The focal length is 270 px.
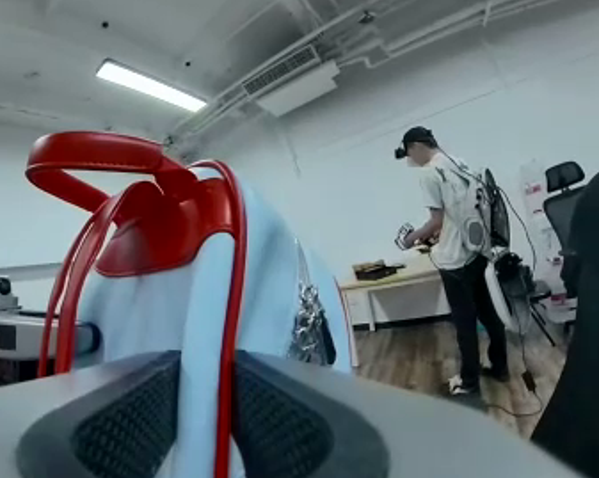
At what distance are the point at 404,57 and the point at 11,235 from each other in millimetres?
5045

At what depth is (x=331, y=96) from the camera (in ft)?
11.354

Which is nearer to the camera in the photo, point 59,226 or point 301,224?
point 59,226

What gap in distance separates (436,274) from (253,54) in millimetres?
3089

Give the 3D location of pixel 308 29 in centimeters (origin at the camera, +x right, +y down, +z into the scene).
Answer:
(26.0, -236.4, 267.3)

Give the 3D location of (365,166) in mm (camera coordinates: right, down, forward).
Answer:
(833, -876, 3382)

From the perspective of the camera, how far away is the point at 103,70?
153.9 cm

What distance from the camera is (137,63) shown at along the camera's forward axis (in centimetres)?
208.9

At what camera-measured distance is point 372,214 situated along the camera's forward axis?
3381mm

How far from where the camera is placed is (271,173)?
3.880 m

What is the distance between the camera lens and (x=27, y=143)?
1895 mm

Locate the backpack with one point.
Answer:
(201,315)

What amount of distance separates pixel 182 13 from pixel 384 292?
3.776 metres

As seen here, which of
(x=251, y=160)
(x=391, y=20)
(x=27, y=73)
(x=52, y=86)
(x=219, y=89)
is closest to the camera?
(x=27, y=73)

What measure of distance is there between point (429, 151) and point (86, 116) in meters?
3.488

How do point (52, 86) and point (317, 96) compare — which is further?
point (317, 96)

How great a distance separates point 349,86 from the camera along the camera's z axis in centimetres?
336.2

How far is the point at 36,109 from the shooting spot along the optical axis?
1716 mm
